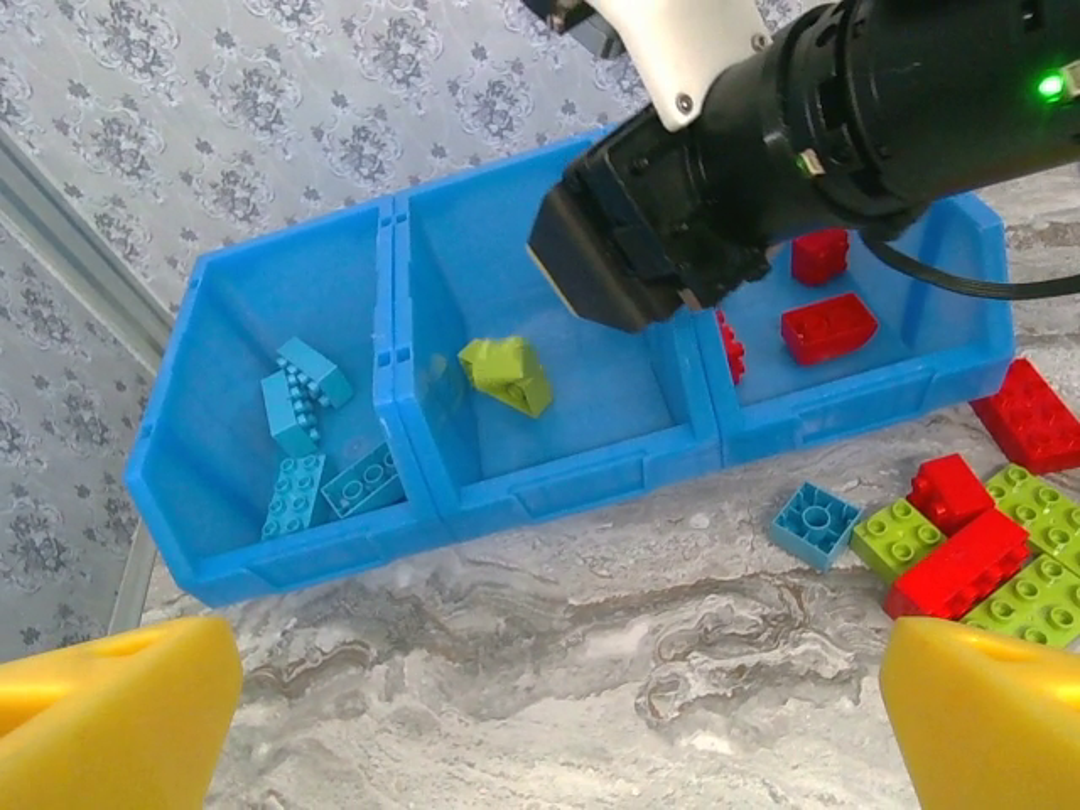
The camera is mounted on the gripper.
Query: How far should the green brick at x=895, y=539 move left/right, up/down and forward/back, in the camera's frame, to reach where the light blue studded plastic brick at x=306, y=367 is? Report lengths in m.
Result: left: 0.349 metres, then up: 0.094 metres, then forward: 0.167 metres
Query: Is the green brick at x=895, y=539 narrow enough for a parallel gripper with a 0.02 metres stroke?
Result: nope
